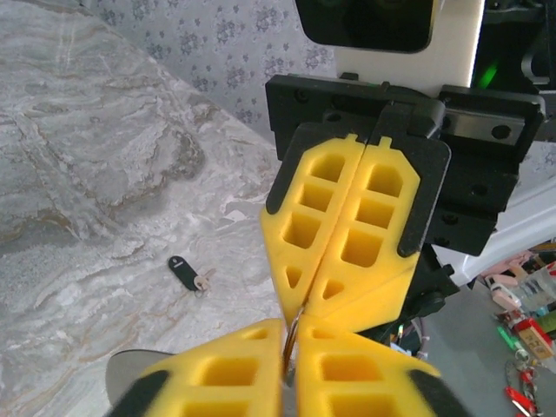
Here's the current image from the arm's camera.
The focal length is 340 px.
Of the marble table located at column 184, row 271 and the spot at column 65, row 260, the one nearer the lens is the spot at column 65, row 260.
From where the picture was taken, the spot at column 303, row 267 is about 10 cm away.
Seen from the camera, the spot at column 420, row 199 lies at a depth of 10 cm.
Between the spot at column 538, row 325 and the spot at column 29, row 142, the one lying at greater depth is the spot at column 538, row 325.
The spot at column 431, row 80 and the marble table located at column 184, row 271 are 33 cm apart.
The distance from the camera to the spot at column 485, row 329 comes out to 65 cm.
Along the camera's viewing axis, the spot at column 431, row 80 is 13 cm out.
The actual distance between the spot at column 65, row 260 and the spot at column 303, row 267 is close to 32 cm.
